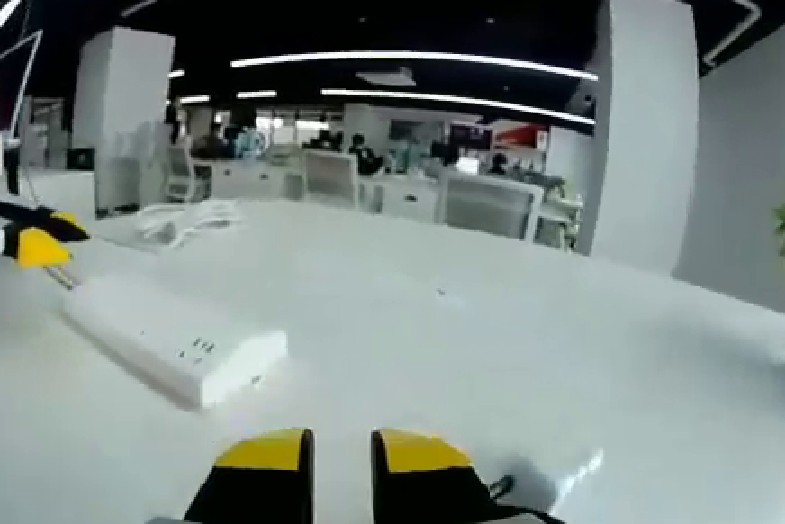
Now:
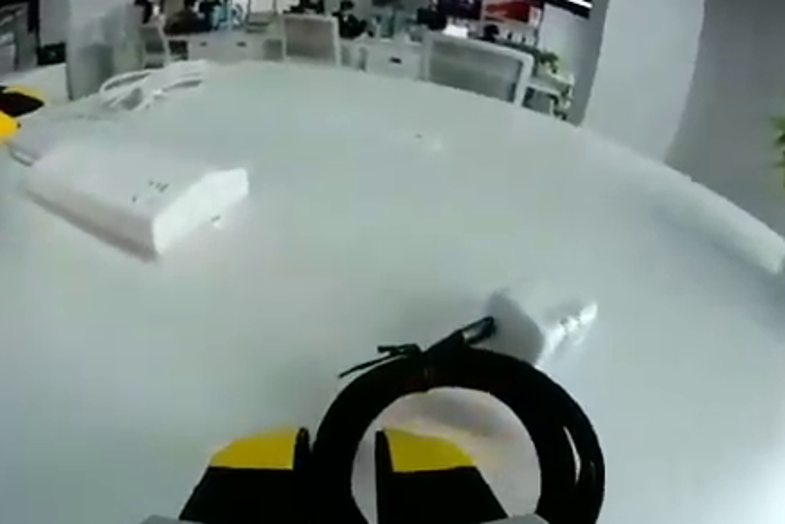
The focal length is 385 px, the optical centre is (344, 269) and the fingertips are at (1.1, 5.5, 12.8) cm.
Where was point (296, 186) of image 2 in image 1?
[328, 348]
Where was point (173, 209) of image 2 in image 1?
[220, 372]
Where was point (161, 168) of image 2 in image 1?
[203, 322]
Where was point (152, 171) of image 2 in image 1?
[196, 327]
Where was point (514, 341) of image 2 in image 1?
[531, 495]
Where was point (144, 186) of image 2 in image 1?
[191, 344]
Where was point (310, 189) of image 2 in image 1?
[342, 352]
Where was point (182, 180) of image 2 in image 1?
[228, 345]
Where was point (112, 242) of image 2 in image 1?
[154, 386]
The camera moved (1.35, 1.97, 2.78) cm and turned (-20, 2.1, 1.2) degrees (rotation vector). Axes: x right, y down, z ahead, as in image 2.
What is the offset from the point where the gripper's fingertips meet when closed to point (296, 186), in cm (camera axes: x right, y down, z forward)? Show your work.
Match in image 1: (328, 348)
Lens distortion: too large to triangulate
Depth ≈ 31.5 cm
Right of the camera ≈ -4.1 cm
Down from the camera ≈ -7.0 cm
From the fingertips = (right, down, depth) − fingertips = (-4.1, -7.0, 31.5) − (1.1, 5.5, 12.8) = (-5.2, -12.5, 18.7) cm
Between the fingers? no
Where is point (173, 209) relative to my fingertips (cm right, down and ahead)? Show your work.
Match in image 1: (220, 372)
Lens distortion: too large to triangulate
Depth ≈ 21.3 cm
Right of the camera ≈ -10.3 cm
Down from the camera ≈ -3.6 cm
From the fingertips = (right, down, depth) − fingertips = (-10.3, -3.6, 21.3) − (1.1, 5.5, 12.8) = (-11.4, -9.1, 8.5) cm
Between the fingers? no
